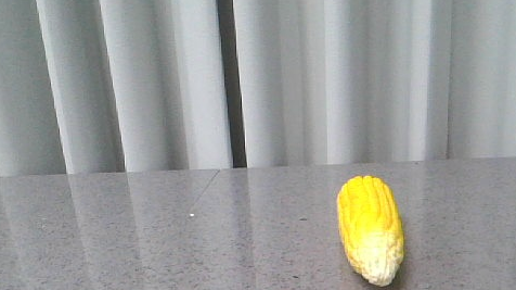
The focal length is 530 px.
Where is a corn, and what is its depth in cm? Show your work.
Pixel: (371, 229)
Edge pixels: (340, 237), (403, 224)
Size in the image = sqrt((403 - 340)**2 + (237 - 224)**2) = 64 px
Real size ~ 4.7 cm
Depth = focal length * real size / size in the image = 530 * 4.7 / 64 = 38.9 cm
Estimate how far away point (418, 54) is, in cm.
69.1
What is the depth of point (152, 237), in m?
0.51
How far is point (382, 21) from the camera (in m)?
0.70
